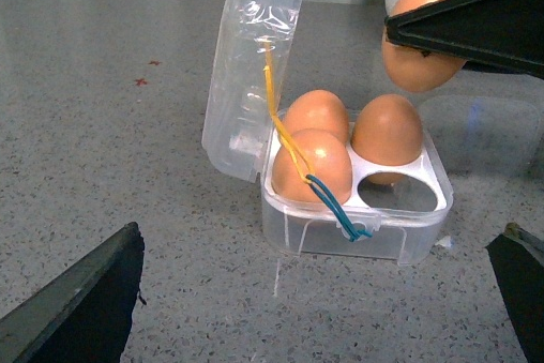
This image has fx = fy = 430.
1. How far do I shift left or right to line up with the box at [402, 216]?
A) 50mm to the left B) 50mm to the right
B
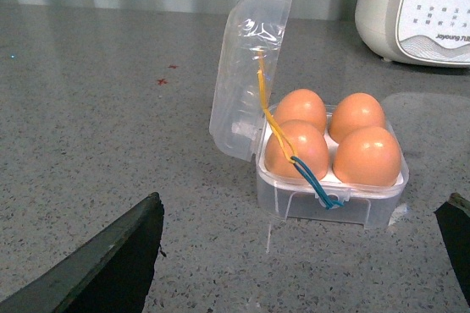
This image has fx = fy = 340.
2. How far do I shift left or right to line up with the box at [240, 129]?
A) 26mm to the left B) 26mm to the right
A
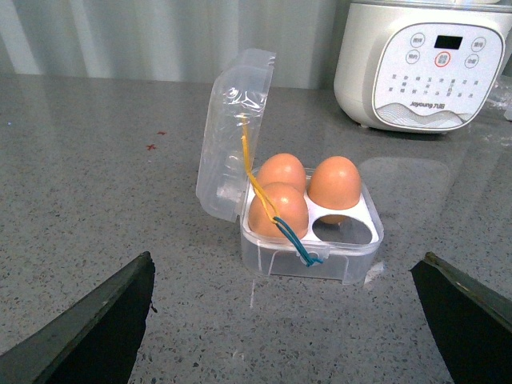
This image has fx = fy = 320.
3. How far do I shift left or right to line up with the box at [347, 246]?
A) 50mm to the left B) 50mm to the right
B
